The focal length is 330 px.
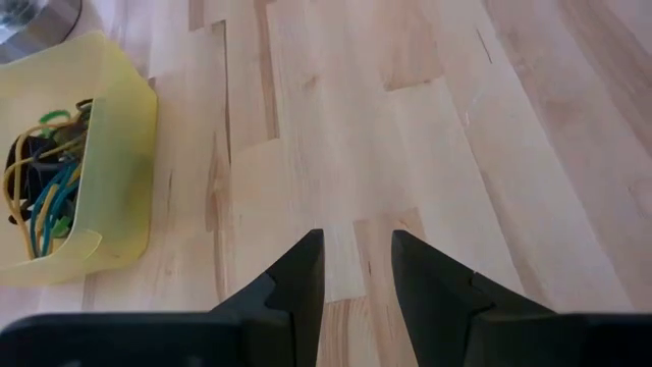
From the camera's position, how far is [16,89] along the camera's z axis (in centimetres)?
28.8

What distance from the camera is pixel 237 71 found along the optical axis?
11.76 inches

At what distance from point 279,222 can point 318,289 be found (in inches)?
5.97

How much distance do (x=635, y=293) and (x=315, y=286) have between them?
18.6cm

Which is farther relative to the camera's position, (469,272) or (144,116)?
(144,116)

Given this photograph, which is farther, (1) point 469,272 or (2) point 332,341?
(2) point 332,341

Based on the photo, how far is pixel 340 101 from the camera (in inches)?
10.16

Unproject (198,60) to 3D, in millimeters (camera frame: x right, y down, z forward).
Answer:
(-127, -122, 317)

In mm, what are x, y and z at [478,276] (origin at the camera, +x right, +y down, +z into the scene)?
(33, 20, 73)

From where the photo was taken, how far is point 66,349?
0.036m

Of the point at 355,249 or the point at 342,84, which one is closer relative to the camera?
the point at 355,249

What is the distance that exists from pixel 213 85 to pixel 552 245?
0.288m

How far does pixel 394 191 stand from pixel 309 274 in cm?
15.6

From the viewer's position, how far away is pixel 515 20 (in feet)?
0.800

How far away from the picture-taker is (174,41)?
337 mm

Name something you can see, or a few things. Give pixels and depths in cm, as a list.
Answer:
- bin (112, 153): 23.8 cm

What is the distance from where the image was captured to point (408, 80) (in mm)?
250

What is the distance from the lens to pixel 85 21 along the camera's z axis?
15.50 inches
